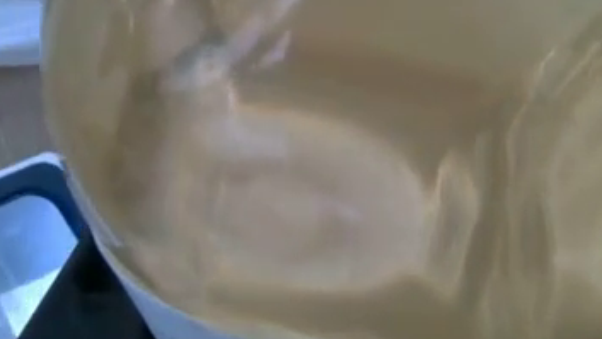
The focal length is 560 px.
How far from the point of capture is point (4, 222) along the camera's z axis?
0.750 ft

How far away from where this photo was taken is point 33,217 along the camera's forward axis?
0.238 metres

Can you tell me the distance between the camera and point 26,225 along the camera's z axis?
0.234 meters

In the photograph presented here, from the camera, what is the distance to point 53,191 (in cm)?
24.6

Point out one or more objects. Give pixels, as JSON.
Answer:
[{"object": "jar", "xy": [422, 133]}]

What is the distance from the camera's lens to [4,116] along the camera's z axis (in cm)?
32.1

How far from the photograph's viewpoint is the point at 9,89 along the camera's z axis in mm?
331
